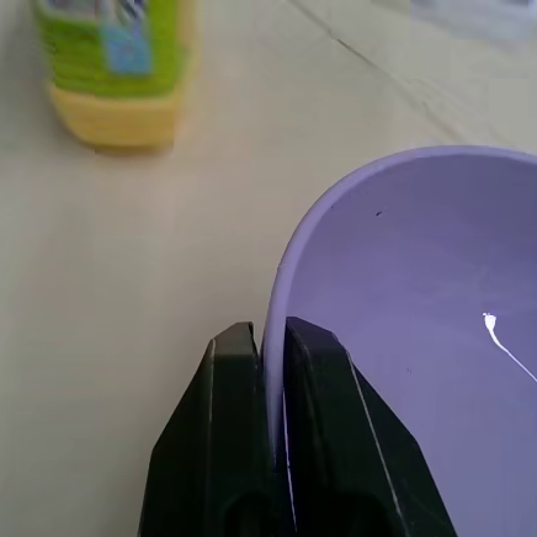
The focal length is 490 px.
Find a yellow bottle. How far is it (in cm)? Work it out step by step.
Position in the image: (117, 52)
Opposite edges: (52, 74), (184, 74)
Size in pixels = 184 - 52 = 132 px
Physical size: about 5.1 cm
Depth = focal length * physical size / size in pixels = 490 * 5.1 / 132 = 18.9 cm
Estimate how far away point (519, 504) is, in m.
0.13
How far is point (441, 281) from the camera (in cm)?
14.2
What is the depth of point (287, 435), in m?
0.07
